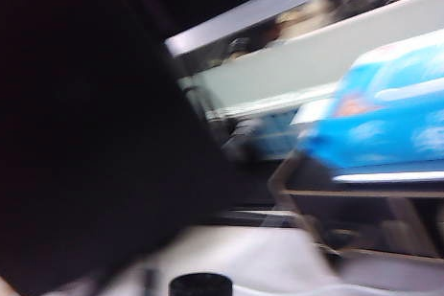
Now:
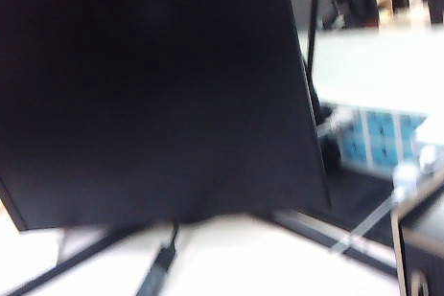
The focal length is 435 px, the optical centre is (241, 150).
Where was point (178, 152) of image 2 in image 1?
[130, 194]
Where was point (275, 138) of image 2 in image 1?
[196, 160]
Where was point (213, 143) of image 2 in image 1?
[153, 178]
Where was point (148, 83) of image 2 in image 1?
[89, 151]
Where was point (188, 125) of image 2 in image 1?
[130, 172]
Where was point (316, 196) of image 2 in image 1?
[241, 191]
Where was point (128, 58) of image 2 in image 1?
[68, 138]
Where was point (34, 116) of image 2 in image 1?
[8, 204]
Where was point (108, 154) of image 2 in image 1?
[76, 214]
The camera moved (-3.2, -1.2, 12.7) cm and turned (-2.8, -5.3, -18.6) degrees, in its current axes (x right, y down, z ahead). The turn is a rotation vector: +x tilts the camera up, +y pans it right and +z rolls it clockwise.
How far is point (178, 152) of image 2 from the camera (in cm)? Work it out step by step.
In image 1: (130, 194)
Lens distortion: small
With the camera's turn undone = (130, 194) rotated by (2.8, 5.3, 18.6) degrees = (167, 142)
Parallax in x = 167 − 178 = -11 px
Pixels from centre = 167 − 241 = -74 px
Depth = (focal length × move right − pixels from centre × move ahead) ÷ parallax = (435 × (-3.2) − (-74) × 12.7) ÷ (-11) = (-1392 − (-939.8)) ÷ (-11) = -452.2 ÷ (-11) = 41.1 cm
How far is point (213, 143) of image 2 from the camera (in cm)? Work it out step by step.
In image 1: (153, 178)
Lens distortion: small
With the camera's turn undone = (153, 178) rotated by (2.8, 5.3, 18.6) degrees = (193, 134)
Parallax in x = 193 − 213 = -20 px
Pixels from centre = 193 − 241 = -48 px
Depth = (focal length × move right − pixels from centre × move ahead) ÷ parallax = (435 × (-3.2) − (-48) × 12.7) ÷ (-20) = (-1392 − (-609.6)) ÷ (-20) = -782.4 ÷ (-20) = 39.1 cm
